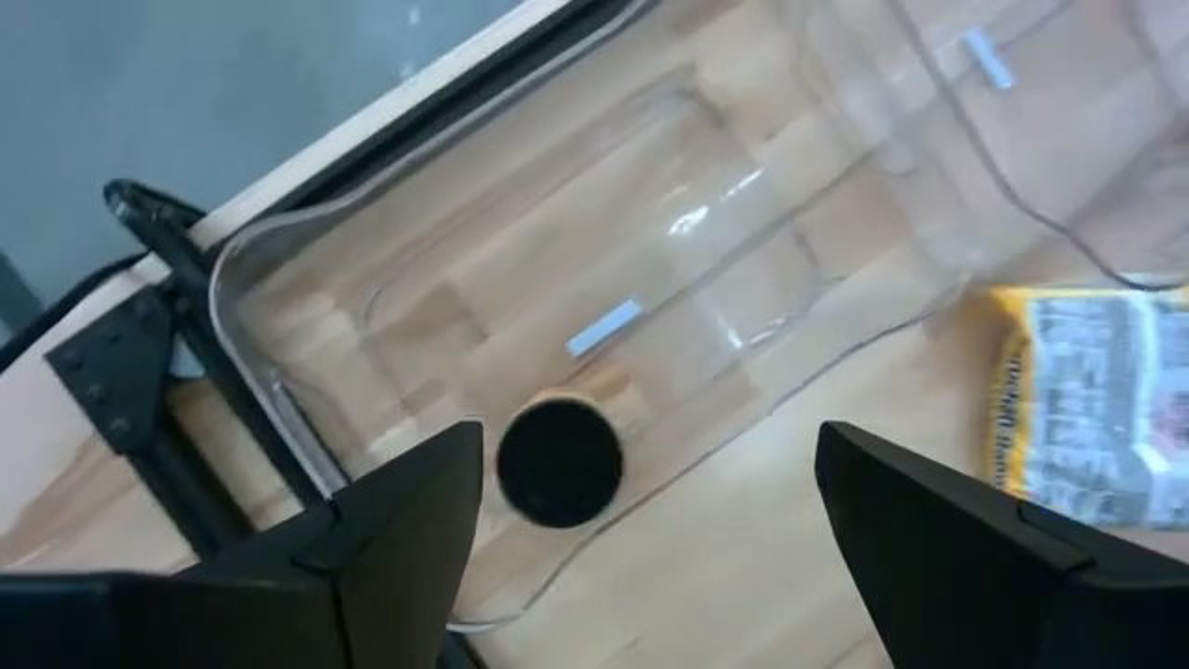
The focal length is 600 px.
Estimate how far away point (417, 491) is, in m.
0.077
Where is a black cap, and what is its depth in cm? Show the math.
Pixel: (556, 461)
Opposite edges: (514, 507), (607, 414)
Size in the image = √((607 - 514)² + (507 - 414)²) = 132 px
True size ≈ 4.6 cm
Depth = focal length × true size / size in the image = 600 × 4.6 / 132 = 20.9 cm
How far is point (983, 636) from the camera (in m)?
0.067
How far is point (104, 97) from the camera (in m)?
1.143
